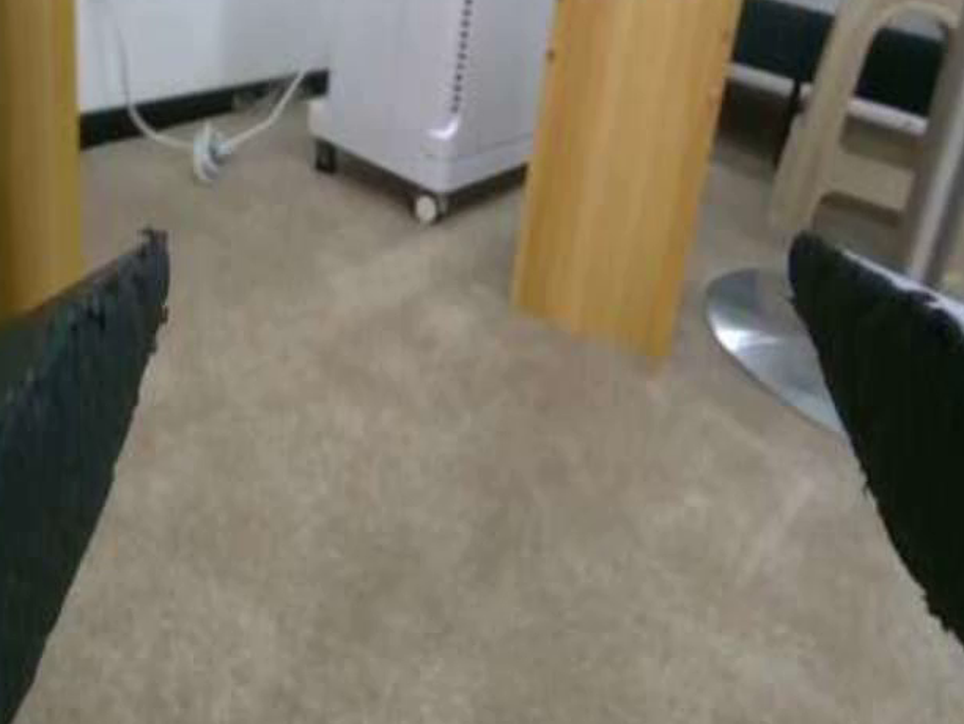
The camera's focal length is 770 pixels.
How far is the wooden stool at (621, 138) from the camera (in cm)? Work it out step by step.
Actual size ≈ 22.6 cm
Opposite edges: (537, 122), (707, 156)
Size in the image = √((707 - 537)² + (156 - 122)²) = 173 px
Depth = focal length · actual size / size in the image = 770 · 22.6 / 173 = 100.6 cm
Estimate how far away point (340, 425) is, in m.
0.89
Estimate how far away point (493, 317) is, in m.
1.16
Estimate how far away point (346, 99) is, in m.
1.41
